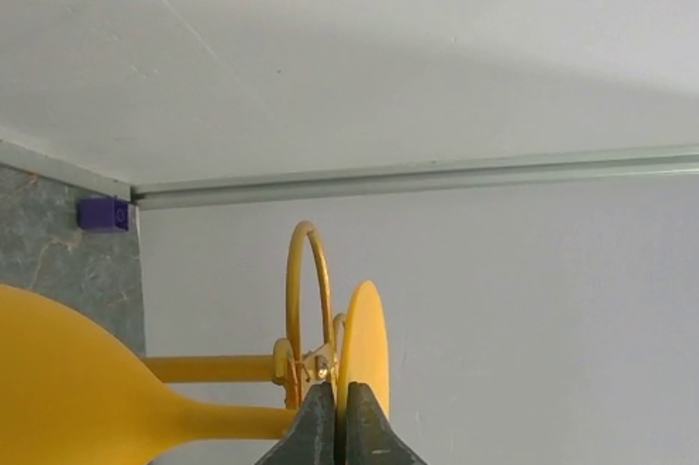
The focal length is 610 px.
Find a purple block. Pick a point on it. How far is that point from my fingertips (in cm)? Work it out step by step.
Where the fingertips would meet: pixel (345, 395), depth ≈ 14.9 cm
Purple block: pixel (104, 216), depth ≈ 64.6 cm
Ahead = object depth − fingertip depth = 64.6 − 14.9 = 49.7 cm
Right of the fingertips ≈ -26.3 cm
Down from the fingertips ≈ -12.6 cm
Distance = √(ahead² + right² + down²) = √(49.7² + (-26.3)² + (-12.6)²) = 57.6 cm
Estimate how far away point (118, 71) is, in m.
0.422
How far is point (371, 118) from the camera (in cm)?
56.2
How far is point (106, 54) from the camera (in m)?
0.394
